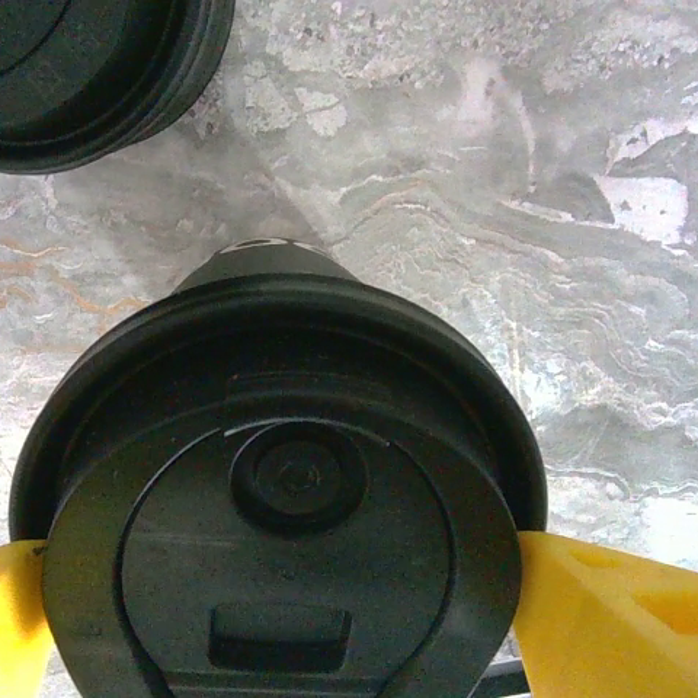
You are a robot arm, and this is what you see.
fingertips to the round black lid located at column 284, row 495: 20 mm
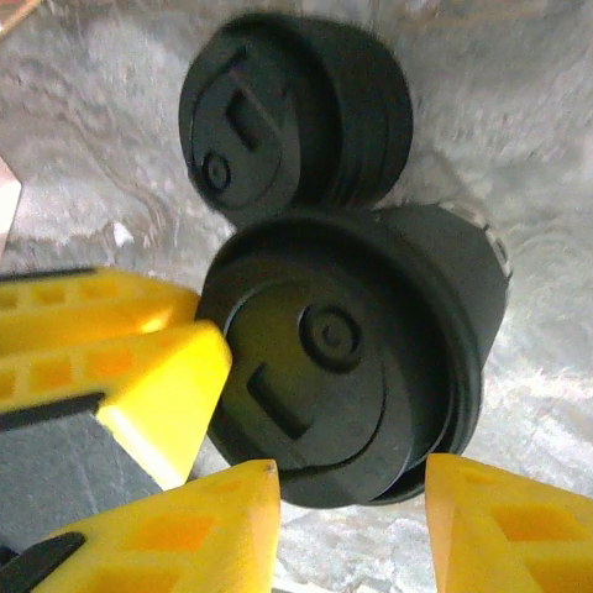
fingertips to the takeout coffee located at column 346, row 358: 34 mm
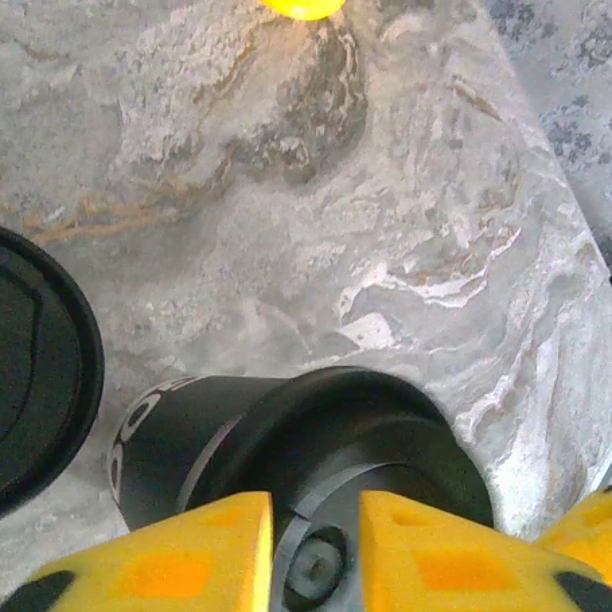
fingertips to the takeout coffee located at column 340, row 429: 25 mm
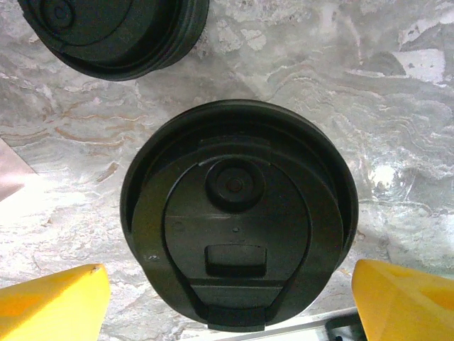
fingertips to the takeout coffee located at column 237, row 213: 22 mm
